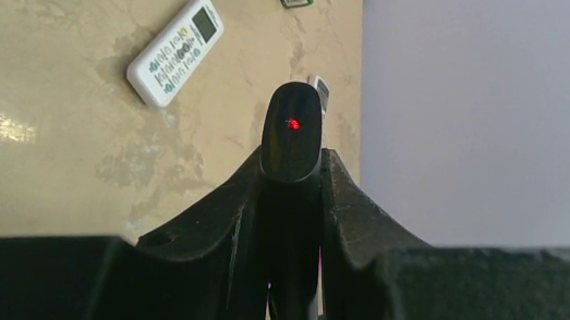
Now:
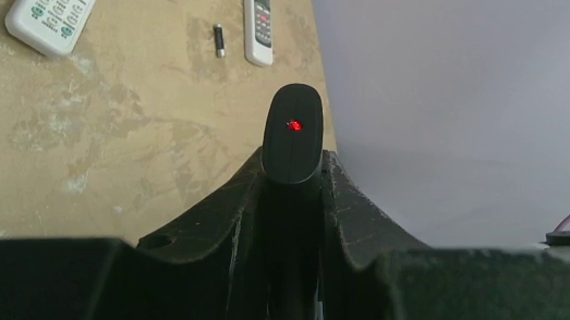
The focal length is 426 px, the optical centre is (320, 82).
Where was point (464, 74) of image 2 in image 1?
[500, 213]
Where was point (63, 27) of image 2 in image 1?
[167, 84]
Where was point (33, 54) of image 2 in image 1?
[136, 101]
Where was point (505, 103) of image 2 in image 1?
hidden
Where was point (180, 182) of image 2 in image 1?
hidden
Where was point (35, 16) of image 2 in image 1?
[151, 70]
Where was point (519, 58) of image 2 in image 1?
[558, 208]
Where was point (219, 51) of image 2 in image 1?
hidden
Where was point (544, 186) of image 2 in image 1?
out of view
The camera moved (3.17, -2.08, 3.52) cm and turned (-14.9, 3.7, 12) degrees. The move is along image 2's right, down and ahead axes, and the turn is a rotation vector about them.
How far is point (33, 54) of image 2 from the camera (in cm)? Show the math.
Same point in image 1: (136, 101)
Lens distortion: small
With the camera's turn undone = (136, 101) rotated by (14.9, -3.7, -12) degrees = (97, 31)
Parallax in x = 97 − 33 = 64 px
Pixels from centre = 97 − 320 = -223 px
Depth = (focal length × move right − pixels from centre × move ahead) / parallax = (426 × 3.17 − (-223) × 3.52) / 64 = (1350.42 − (-784.96)) / 64 = 2135.38 / 64 = 33.4 cm
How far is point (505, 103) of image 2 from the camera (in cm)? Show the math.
Same point in image 1: hidden, so can't triangulate
Depth by eye ≈ 75.1 cm
